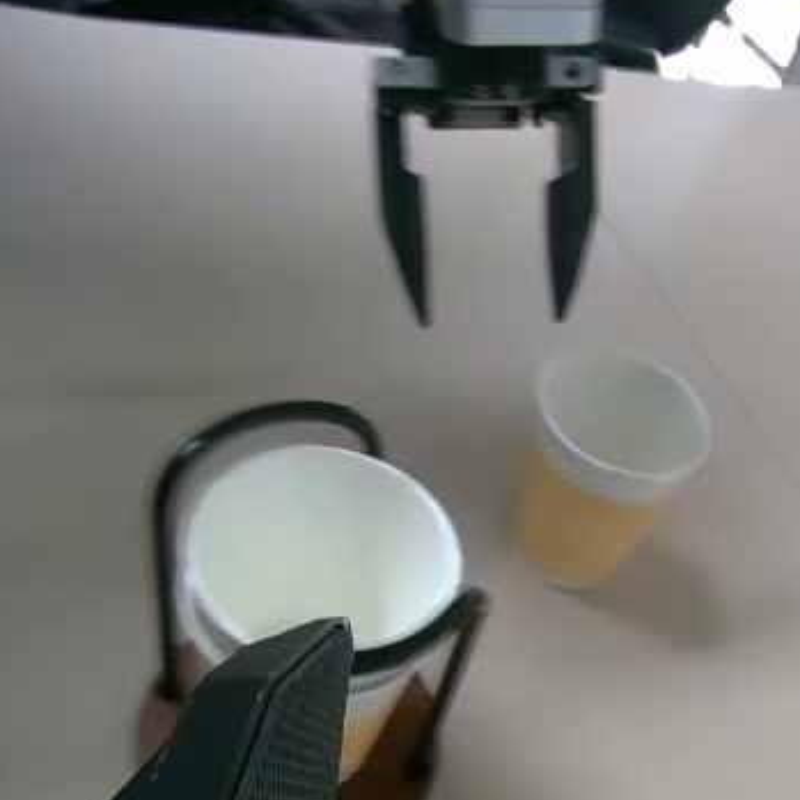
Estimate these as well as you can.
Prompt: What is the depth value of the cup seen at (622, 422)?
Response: Around 383 mm.

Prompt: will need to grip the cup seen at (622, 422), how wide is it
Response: Around 60 mm.

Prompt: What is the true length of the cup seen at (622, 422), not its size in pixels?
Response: Around 98 mm.

